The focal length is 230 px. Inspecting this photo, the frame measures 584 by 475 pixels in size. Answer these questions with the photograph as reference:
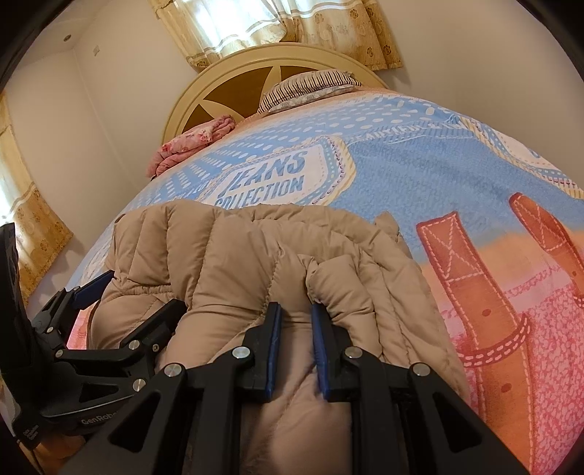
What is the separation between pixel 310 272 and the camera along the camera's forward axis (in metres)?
0.12

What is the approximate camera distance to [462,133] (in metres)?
0.29

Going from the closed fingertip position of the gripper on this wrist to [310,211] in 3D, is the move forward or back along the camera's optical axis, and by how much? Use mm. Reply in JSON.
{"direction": "forward", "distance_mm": 37}

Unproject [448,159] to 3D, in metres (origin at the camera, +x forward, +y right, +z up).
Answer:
(0.243, 0.215, 0.129)

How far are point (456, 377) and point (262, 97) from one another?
158.3cm

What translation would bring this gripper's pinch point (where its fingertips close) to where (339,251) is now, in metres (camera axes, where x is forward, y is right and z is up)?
(0.005, 0.025, 0.036)

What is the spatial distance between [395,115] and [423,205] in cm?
39.5

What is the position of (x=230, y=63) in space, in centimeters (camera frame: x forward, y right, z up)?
(111.4, -45.6, 131.6)

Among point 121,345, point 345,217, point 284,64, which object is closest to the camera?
point 121,345

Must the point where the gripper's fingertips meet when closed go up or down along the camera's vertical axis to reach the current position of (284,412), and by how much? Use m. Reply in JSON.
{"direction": "down", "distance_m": 0.026}

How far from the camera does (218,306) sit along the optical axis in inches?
4.74

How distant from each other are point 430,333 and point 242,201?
0.33 metres

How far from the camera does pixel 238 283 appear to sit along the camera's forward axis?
0.12m

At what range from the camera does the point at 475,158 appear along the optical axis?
0.23m

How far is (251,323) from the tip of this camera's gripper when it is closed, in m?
0.03

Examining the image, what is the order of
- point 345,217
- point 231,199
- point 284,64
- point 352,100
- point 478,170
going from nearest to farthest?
1. point 345,217
2. point 478,170
3. point 231,199
4. point 352,100
5. point 284,64

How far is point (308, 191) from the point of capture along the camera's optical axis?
12.01 inches

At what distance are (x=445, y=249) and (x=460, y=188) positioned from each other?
9.9 centimetres

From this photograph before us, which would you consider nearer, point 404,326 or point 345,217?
point 404,326

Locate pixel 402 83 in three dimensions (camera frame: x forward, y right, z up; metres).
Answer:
(1.149, 0.774, 1.213)

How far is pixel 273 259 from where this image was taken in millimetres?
130

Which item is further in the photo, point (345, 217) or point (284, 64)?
point (284, 64)

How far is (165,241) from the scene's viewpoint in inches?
5.84

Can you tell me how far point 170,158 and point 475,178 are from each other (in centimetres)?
140.2

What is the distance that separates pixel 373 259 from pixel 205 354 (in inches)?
4.38

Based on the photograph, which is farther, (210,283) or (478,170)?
(478,170)

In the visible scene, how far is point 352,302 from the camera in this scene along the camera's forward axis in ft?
0.35
